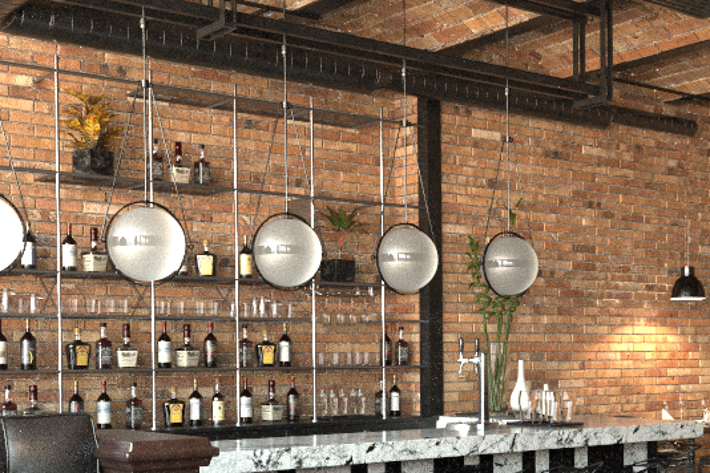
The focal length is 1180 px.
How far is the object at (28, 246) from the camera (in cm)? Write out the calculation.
Opposite edges: (28, 222), (28, 269)
Physical size ≈ 27.5 cm
Size in the image = 269 - 222 = 47 px
Distance from the camera = focal length * physical size / size in the image = 1180 * 27.5 / 47 = 690.4 cm
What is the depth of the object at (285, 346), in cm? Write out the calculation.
Opposite edges: (284, 326), (285, 366)
Physical size ≈ 26.9 cm
Size in the image = sqrt((285 - 284)^2 + (366 - 326)^2) = 40 px
Distance from the camera = focal length * physical size / size in the image = 1180 * 26.9 / 40 = 793.5 cm
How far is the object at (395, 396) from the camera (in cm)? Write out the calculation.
Opposite edges: (395, 374), (395, 417)
Physical size ≈ 31.4 cm
Size in the image = 417 - 374 = 43 px
Distance from the camera = focal length * physical size / size in the image = 1180 * 31.4 / 43 = 861.7 cm
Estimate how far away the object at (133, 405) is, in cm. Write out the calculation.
Opposite edges: (134, 381), (134, 429)
Physical size ≈ 29.6 cm
Size in the image = 429 - 381 = 48 px
Distance from the camera = focal length * physical size / size in the image = 1180 * 29.6 / 48 = 727.7 cm
